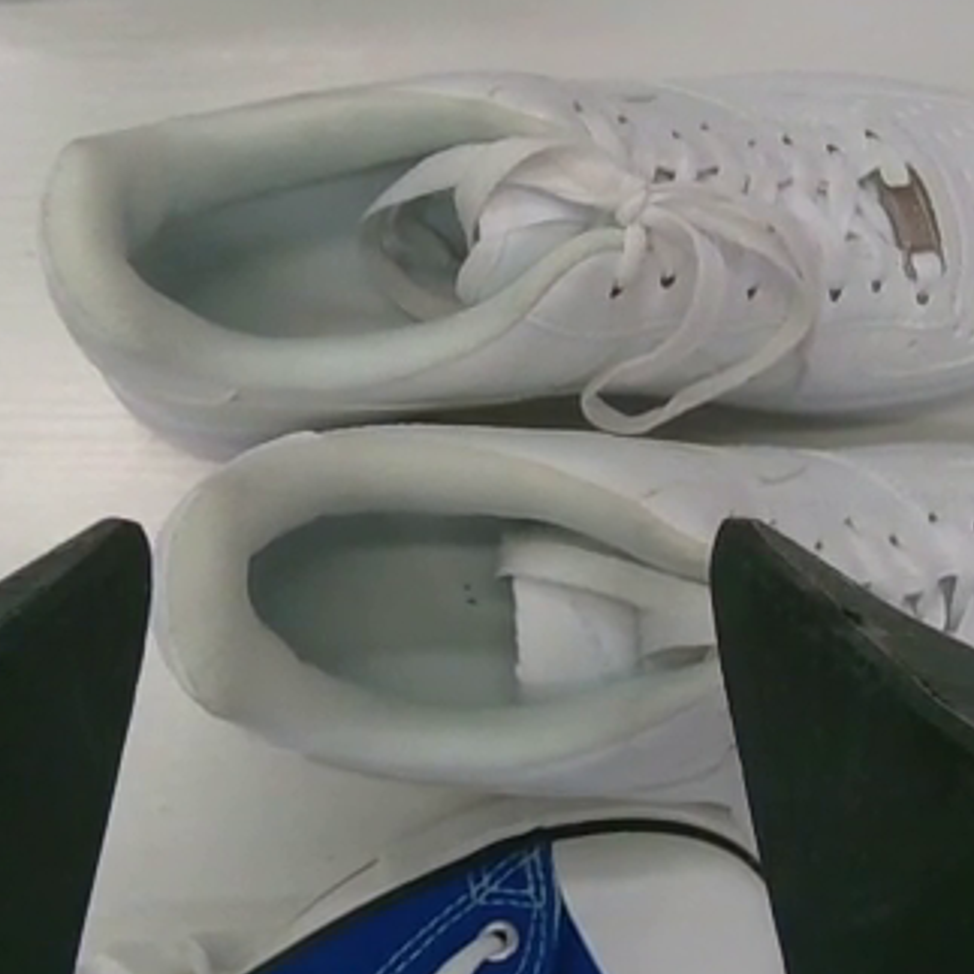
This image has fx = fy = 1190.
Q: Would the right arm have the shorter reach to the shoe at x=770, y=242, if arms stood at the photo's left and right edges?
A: yes
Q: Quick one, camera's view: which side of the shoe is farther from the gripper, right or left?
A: right
